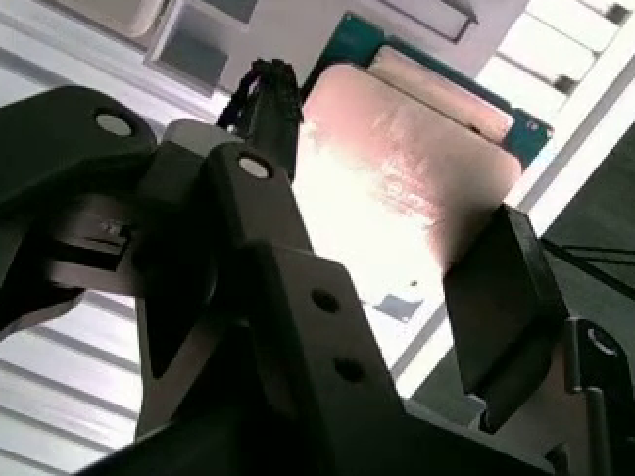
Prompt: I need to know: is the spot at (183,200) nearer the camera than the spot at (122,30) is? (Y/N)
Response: Y.

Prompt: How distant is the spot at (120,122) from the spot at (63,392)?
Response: Somewhere around 429 millimeters.

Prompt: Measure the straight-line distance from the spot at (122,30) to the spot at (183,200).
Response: Around 130 millimeters.

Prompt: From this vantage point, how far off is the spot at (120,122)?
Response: Estimated at 111 millimeters.

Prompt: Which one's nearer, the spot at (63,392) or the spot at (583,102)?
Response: The nearer one is the spot at (583,102).

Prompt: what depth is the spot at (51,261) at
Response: Close to 107 millimeters.

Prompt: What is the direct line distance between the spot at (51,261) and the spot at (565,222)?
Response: Best guess: 1364 millimeters.

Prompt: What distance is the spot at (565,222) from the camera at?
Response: Roughly 1383 millimeters.

